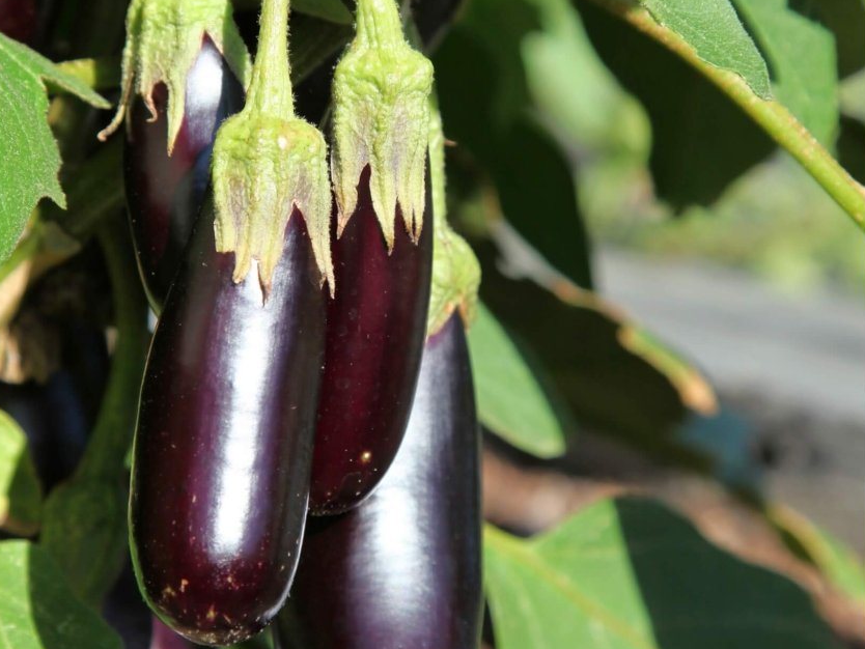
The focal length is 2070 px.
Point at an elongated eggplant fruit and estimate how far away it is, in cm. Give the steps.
Pixel: (225, 439)
Edges: (203, 640), (293, 213)
Size in the image = √((293 - 203)² + (640 - 213)²) = 436 px
Actual size ≈ 11.0 cm
Distance = focal length × actual size / size in the image = 2070 × 11.0 / 436 = 52.2 cm
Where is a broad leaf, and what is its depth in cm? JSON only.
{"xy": [762, 1], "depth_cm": 74.0}
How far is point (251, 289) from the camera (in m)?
0.521
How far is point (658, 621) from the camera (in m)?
0.831
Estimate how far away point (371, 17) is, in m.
0.539
